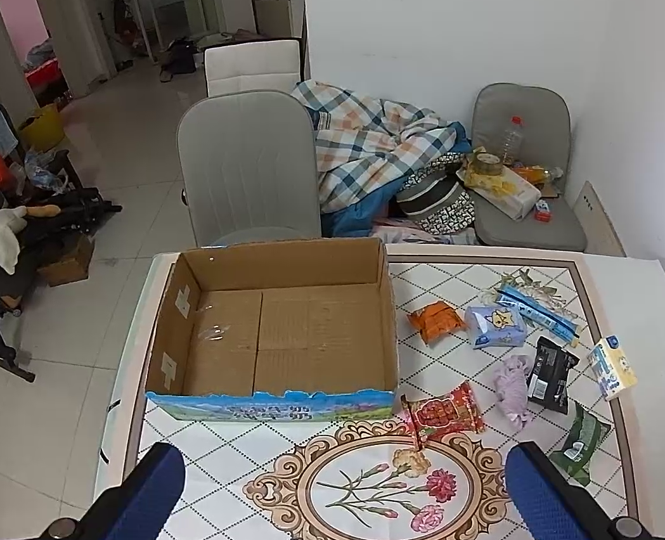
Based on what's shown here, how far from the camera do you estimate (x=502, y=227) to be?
3.727 ft

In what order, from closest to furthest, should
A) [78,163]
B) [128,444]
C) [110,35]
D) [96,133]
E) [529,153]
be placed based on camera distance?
[128,444], [529,153], [78,163], [96,133], [110,35]

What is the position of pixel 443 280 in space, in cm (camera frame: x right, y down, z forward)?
(19.3, 1.5, 66.1)

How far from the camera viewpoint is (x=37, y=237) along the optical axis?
59.43 inches

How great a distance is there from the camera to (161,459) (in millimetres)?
91

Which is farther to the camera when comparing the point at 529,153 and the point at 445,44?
the point at 529,153

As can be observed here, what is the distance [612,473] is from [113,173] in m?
2.818

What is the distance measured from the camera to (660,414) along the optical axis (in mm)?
464

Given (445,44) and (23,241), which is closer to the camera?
(445,44)

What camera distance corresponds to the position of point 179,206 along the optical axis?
1947 millimetres

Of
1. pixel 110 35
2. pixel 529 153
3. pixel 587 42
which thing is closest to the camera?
pixel 587 42

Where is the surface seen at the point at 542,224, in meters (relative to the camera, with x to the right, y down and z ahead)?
(0.683, -0.172, 1.139)

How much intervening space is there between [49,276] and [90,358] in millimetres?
628

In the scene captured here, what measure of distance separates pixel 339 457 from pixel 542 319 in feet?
1.318

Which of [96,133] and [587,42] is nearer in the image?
[587,42]

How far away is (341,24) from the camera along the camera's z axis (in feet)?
3.468

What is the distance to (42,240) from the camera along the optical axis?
1.593 m

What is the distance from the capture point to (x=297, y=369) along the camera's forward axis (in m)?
0.561

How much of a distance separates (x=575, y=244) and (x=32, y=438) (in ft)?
7.231

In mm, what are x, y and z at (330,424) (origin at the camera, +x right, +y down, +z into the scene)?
(-3, 214, 512)

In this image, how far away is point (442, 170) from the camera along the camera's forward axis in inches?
47.41

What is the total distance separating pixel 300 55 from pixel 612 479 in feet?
4.948

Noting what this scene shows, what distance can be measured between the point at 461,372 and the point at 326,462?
24.3cm
